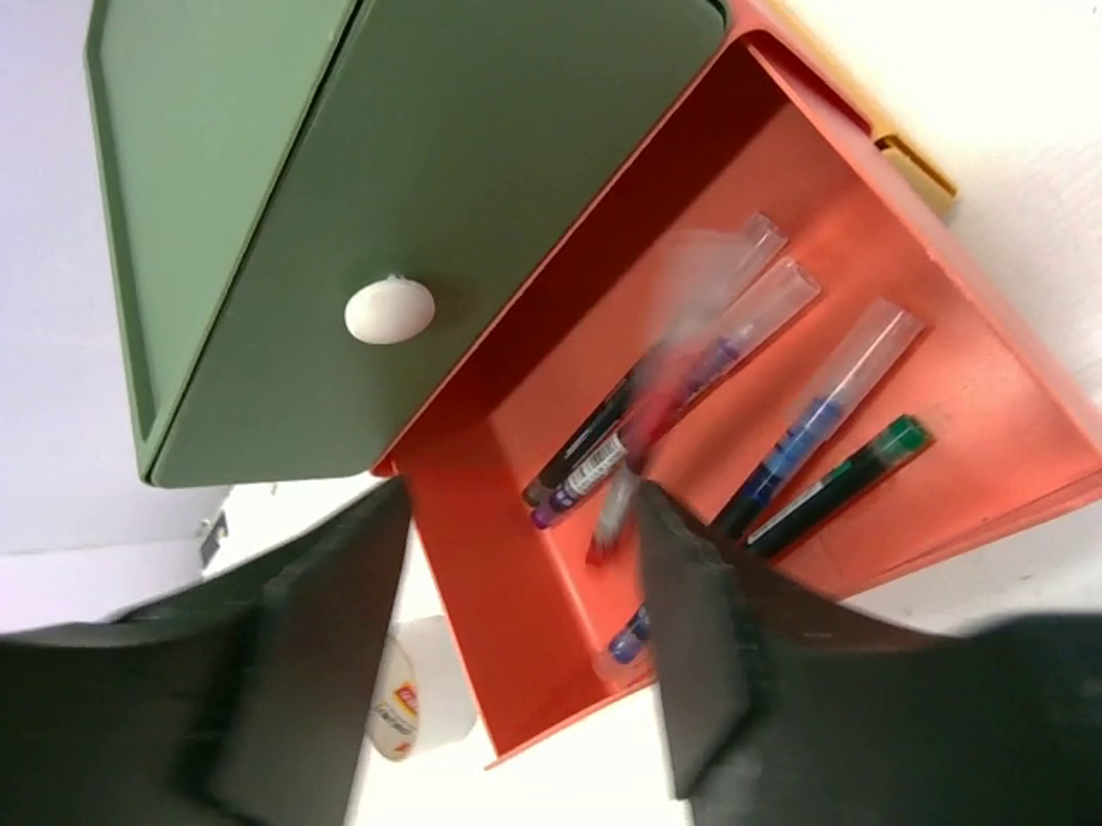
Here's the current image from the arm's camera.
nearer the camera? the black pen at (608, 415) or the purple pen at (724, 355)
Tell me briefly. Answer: The purple pen sits closer.
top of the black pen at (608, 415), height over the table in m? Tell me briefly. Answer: It reaches 0.088m.
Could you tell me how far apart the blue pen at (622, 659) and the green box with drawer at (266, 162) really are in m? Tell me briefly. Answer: Roughly 0.183m in a straight line.
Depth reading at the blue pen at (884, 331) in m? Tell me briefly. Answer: Approximately 0.178m.
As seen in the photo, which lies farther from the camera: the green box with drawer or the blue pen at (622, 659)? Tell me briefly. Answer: The blue pen is deeper.
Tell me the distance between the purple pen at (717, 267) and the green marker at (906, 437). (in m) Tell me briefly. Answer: It's about 0.077m.
